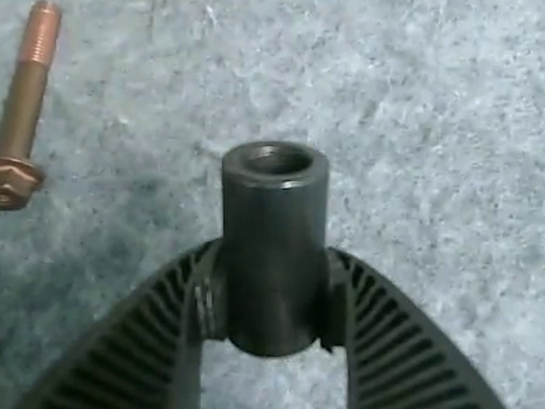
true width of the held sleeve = 1.8 cm
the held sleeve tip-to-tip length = 4.0 cm
